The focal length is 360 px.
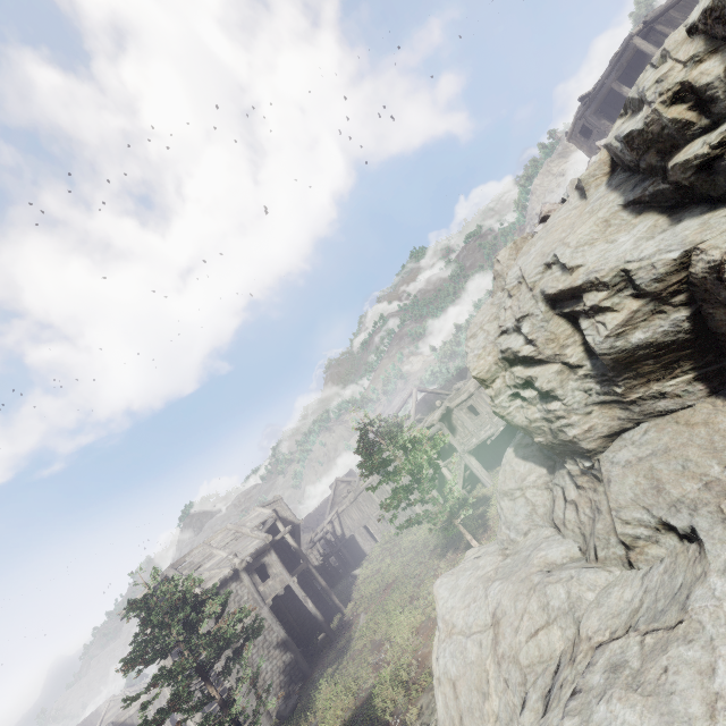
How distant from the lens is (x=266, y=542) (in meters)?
23.9

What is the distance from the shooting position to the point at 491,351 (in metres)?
8.62

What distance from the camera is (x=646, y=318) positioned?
507cm

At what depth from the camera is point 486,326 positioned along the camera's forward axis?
8.95 m

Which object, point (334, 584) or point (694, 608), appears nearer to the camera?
point (694, 608)

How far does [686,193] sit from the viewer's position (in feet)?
14.6

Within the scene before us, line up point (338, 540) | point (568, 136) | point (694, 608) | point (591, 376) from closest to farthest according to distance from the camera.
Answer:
point (694, 608) < point (591, 376) < point (568, 136) < point (338, 540)

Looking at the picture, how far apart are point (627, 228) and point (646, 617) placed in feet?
17.3

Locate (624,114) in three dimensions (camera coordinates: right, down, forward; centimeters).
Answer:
(374, -356, 519)

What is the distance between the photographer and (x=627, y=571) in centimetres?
568

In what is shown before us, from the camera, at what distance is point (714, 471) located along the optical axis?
4770 millimetres

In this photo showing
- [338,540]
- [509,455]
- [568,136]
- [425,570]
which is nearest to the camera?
[509,455]

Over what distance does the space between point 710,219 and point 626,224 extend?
1227 mm

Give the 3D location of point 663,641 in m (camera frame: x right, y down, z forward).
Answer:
(3.34, 3.10, 4.04)

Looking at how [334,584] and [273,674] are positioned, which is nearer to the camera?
[273,674]

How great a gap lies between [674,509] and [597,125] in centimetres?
3146

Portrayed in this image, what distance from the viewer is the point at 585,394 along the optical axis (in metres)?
6.51

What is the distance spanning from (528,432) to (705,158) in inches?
222

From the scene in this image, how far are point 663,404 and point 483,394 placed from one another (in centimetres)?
1885

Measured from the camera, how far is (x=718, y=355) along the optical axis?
16.6 feet

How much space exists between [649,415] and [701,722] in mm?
3965

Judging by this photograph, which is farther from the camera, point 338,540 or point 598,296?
point 338,540

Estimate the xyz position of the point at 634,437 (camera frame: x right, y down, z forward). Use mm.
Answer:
(4602, 1259, 6148)
